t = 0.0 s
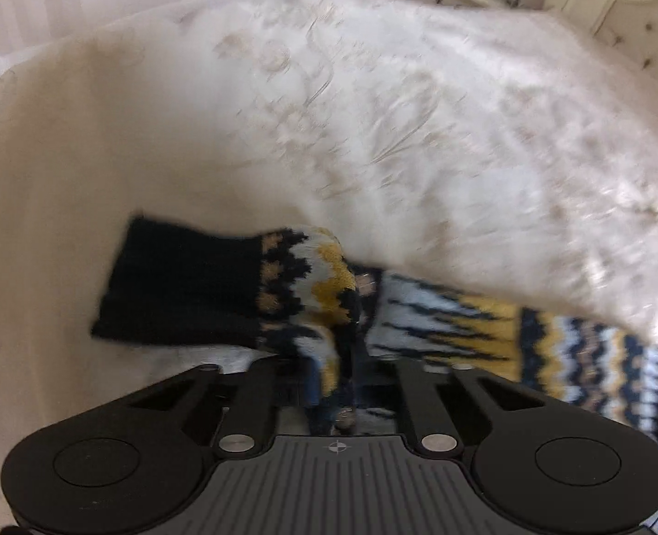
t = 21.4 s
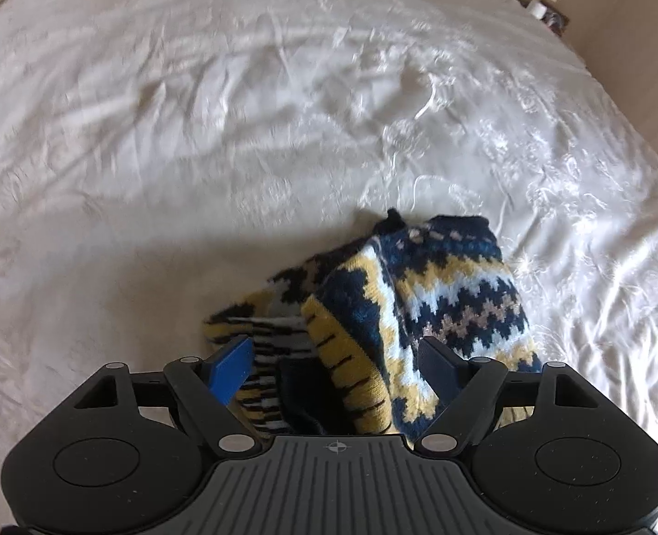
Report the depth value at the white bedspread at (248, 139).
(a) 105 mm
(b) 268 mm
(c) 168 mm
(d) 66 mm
b
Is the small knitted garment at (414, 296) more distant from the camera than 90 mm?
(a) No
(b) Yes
b
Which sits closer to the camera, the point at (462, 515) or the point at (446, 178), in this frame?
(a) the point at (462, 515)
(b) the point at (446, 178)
a
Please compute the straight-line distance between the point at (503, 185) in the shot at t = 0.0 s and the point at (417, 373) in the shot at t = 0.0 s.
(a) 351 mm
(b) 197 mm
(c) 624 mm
b
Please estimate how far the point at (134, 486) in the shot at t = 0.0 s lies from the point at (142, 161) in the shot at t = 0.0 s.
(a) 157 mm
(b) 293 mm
a
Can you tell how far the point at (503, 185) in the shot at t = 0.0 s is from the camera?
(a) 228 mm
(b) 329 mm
a
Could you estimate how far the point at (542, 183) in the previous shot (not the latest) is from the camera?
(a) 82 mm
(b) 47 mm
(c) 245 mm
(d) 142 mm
c
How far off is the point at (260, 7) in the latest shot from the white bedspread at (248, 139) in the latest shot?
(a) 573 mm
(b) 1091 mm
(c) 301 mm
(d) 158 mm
c
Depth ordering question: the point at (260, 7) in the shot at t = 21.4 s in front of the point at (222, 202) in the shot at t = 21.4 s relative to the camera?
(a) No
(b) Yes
a
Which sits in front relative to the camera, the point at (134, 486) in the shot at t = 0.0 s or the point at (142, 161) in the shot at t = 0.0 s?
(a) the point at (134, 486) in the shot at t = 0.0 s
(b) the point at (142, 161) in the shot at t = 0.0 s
a
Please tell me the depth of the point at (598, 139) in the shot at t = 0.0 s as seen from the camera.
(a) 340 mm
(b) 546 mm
a
